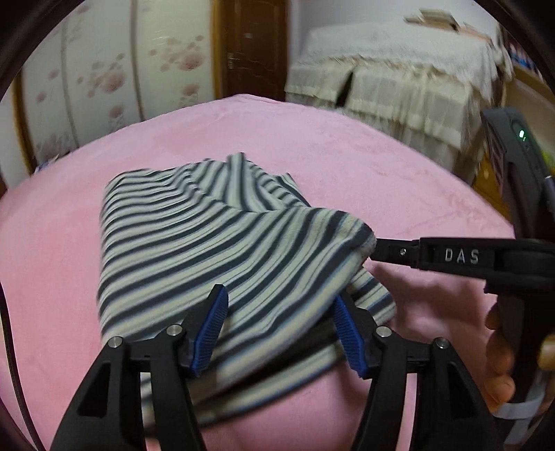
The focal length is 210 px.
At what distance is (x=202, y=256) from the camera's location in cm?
14.1

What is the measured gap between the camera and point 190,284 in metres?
0.123

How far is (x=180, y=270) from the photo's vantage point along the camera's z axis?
5.11 inches

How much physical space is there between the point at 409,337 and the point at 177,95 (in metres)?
2.057

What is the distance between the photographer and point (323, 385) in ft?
0.293

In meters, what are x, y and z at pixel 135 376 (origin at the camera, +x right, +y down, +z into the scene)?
(-0.052, 0.052, 0.053)

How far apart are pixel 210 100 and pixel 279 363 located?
2070 millimetres

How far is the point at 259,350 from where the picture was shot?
91 mm

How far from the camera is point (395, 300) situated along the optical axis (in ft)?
0.414

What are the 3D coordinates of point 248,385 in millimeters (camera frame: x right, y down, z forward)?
(-14, 74, 86)

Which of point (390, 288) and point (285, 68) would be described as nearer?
point (390, 288)

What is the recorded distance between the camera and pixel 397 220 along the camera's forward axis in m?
0.192

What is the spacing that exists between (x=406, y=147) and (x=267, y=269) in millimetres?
423

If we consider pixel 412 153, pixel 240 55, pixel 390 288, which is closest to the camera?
pixel 390 288

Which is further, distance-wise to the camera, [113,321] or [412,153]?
[412,153]

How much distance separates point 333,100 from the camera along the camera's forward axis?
3.663ft

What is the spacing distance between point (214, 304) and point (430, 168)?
16.04 inches

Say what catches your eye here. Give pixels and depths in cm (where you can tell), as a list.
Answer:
- dark brown door (253, 45)
- bed (364, 166): 27.7 cm
- wardrobe doors (104, 76)
- cream lace cover (399, 69)
- garment (215, 243): 15.0 cm
